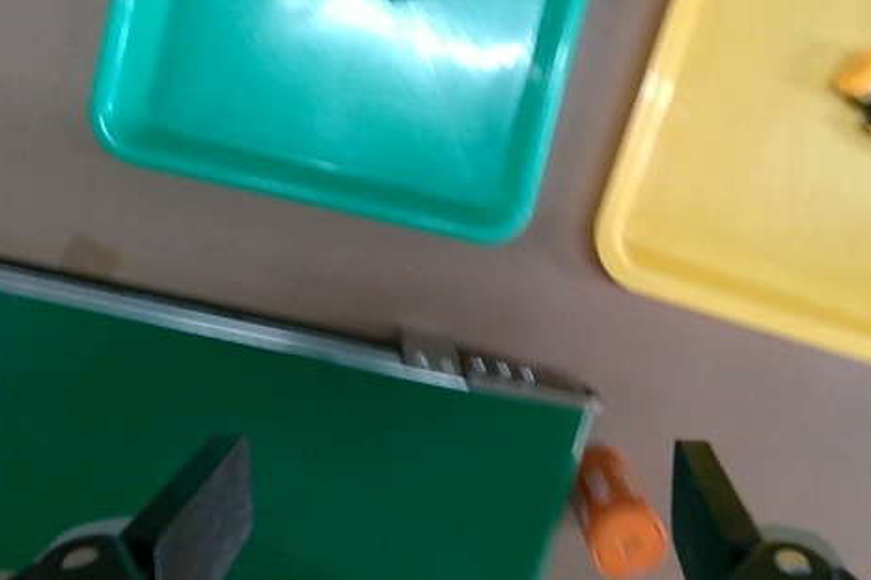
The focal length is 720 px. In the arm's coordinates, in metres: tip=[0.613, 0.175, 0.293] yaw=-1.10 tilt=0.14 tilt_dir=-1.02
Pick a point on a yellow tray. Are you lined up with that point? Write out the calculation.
Yellow tray: at (793, 228)
Where the gripper would land: (427, 243)
Error right in the picture: about 0.245 m
Error up in the picture: about 0.001 m
Picture right, in the arm's axes = (cos(yaw), sin(yaw)) = (cos(-1.10), sin(-1.10)) = (0.454, -0.891)
Picture up, in the arm's axes = (-sin(yaw), cos(yaw)) = (0.891, 0.454)
Move = error right * picture right + error up * picture up = 0.245 * (0.454, -0.891) + 0.001 * (0.891, 0.454) = (0.112, -0.218) m
New position = tip + move = (0.613, 0.175) + (0.112, -0.218) = (0.725, -0.043) m
Distance to move = sqrt(0.112^2 + (-0.218)^2) = 0.245 m
Lined up (within 0.02 m)? 0.245 >= 0.02, so no
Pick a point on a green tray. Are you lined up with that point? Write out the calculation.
Green tray: at (288, 101)
Where the gripper would land: (427, 243)
Error right in the picture: about -0.079 m
Error up in the picture: about 0.089 m
Picture right, in the arm's axes = (cos(yaw), sin(yaw)) = (cos(-1.10), sin(-1.10)) = (0.454, -0.891)
Picture up, in the arm's axes = (-sin(yaw), cos(yaw)) = (0.891, 0.454)
Move = error right * picture right + error up * picture up = -0.079 * (0.454, -0.891) + 0.089 * (0.891, 0.454) = (0.043, 0.111) m
New position = tip + move = (0.613, 0.175) + (0.043, 0.111) = (0.656, 0.286) m
Distance to move = sqrt(0.043^2 + 0.111^2) = 0.119 m
Lined up (within 0.02 m)? 0.119 >= 0.02, so no
